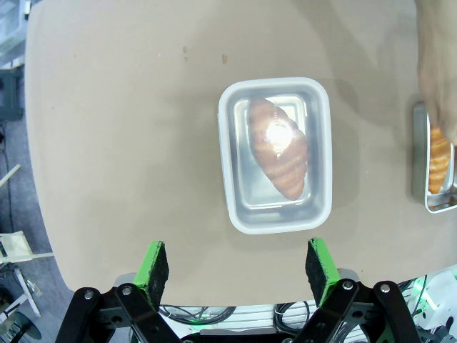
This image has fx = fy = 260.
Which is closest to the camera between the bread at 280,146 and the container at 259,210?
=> the bread
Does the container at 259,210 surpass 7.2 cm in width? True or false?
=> true
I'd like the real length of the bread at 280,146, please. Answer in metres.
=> 0.125 m
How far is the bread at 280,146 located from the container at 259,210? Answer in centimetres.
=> 11.4 cm
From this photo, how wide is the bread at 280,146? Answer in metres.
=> 0.070 m
